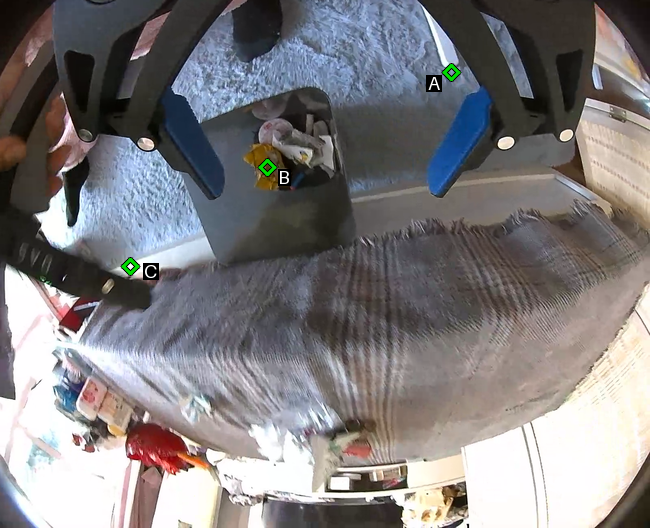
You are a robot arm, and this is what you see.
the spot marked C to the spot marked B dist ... 55.0 centimeters
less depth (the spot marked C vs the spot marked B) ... The spot marked B
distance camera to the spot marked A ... 32.4 centimeters
